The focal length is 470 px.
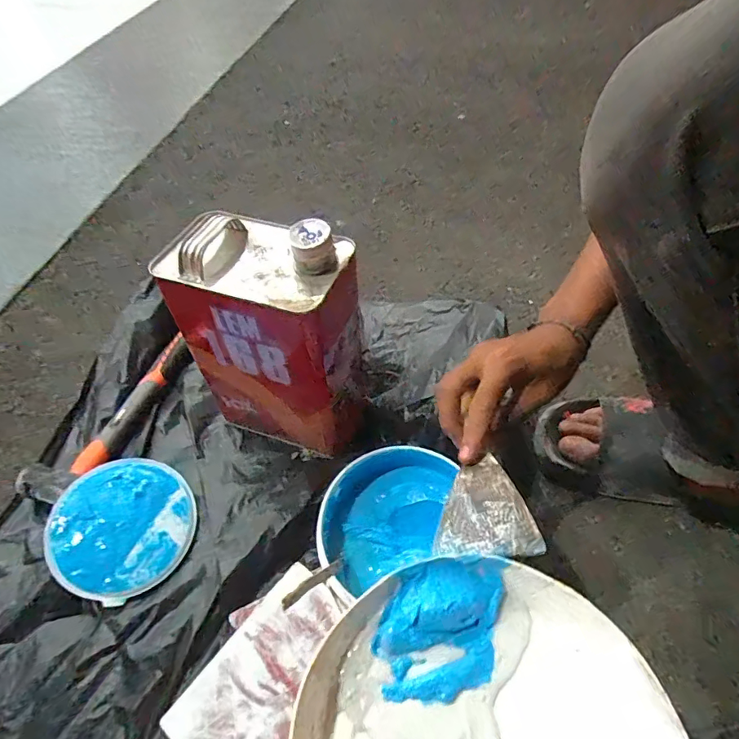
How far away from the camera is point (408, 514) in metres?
0.43

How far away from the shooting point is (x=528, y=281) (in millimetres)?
748

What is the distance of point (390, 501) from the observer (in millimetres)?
432

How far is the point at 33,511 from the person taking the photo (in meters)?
0.52

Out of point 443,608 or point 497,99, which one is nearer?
point 443,608

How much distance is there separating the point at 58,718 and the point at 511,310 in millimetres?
695

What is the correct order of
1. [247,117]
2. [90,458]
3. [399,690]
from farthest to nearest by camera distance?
[247,117] → [90,458] → [399,690]

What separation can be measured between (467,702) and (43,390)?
2.084 ft

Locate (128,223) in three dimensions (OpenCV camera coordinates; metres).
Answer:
(-0.420, -0.254, 0.822)

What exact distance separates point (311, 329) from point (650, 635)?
44.0 centimetres

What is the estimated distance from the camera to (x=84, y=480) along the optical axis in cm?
50.8

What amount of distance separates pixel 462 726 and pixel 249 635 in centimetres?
24.6

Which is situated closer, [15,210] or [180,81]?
[15,210]

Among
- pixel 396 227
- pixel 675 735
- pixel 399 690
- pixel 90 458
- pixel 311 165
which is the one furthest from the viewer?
pixel 311 165

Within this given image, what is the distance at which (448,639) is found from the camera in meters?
0.30

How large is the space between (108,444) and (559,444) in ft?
1.74

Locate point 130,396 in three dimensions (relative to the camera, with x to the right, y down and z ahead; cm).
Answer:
(-30.0, 3.4, 59.2)

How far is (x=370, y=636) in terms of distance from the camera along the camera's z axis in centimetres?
30.9

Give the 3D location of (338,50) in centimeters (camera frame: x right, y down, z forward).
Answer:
(-9.8, -101.7, 150.5)

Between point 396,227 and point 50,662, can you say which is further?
point 396,227

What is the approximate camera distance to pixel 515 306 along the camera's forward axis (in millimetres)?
716

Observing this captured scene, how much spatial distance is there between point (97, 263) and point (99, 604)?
0.55m

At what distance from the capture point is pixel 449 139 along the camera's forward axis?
1.01 metres
